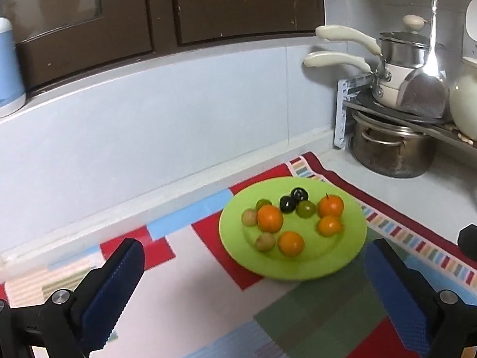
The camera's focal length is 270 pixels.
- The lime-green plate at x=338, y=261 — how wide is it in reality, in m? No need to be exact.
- ~0.22m
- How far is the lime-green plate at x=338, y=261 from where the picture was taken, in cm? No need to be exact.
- ~32cm
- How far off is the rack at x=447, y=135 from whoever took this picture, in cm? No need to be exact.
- ~38cm
